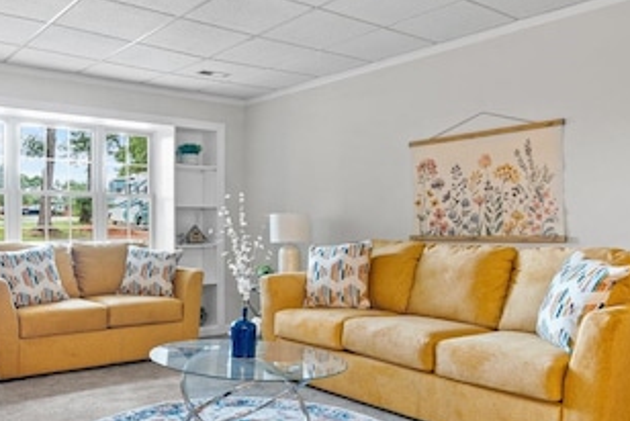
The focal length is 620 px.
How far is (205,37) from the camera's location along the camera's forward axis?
4377mm

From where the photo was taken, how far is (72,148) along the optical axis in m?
5.72

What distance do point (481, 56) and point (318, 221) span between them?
2025 millimetres

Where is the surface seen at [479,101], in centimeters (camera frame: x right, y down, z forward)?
(111, -75, 450)

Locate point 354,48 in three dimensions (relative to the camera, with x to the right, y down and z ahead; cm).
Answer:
(27, -119, 474)

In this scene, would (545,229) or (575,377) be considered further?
(545,229)

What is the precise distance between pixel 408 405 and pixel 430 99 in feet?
7.69

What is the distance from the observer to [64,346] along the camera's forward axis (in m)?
4.32

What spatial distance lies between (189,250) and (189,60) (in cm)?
215

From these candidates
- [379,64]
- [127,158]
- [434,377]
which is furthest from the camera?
[127,158]

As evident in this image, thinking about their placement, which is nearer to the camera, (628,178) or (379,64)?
(628,178)

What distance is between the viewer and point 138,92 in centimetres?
582

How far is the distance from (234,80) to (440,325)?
3.06 m

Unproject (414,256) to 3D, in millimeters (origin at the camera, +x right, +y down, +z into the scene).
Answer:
(684, 335, 4511)

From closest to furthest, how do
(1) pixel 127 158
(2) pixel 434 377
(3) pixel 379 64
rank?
(2) pixel 434 377
(3) pixel 379 64
(1) pixel 127 158

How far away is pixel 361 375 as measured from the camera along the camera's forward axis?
376 cm

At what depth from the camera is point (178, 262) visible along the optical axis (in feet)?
19.1

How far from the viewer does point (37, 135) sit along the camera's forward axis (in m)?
5.50

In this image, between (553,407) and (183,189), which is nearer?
(553,407)

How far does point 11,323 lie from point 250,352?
2.04 metres

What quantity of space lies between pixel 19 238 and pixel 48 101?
4.09 feet

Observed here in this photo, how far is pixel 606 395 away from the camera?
9.16 feet

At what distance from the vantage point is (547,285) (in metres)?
3.72
